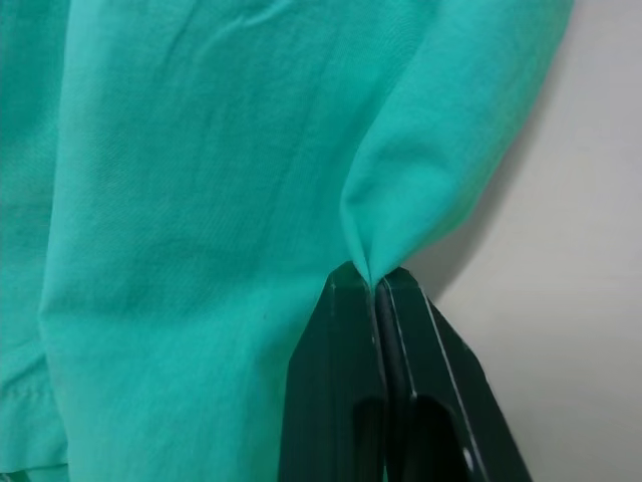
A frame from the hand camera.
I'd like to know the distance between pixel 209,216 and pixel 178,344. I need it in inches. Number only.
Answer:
1.2
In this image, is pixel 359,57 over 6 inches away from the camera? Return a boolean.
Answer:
False
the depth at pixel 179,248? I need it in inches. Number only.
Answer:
3.5
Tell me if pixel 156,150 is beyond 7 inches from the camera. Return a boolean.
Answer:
False
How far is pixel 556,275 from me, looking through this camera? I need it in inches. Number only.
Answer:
3.6
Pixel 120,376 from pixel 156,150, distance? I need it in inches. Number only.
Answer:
1.9
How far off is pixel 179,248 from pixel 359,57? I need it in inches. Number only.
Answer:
2.3
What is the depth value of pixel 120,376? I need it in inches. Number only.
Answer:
3.3
